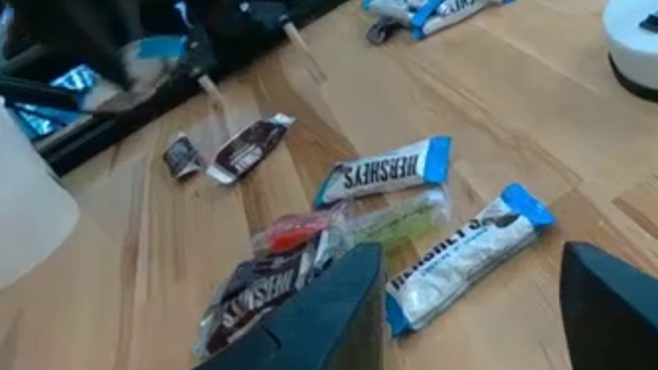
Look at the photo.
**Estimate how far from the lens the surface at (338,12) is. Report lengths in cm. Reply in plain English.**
Around 70.1 cm.

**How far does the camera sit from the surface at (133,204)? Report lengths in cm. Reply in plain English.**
It's 57.8 cm away.

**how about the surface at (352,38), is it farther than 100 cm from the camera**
no

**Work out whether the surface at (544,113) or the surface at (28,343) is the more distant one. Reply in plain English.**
Probably the surface at (28,343).

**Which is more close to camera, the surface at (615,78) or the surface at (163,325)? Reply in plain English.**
The surface at (615,78) sits closer.

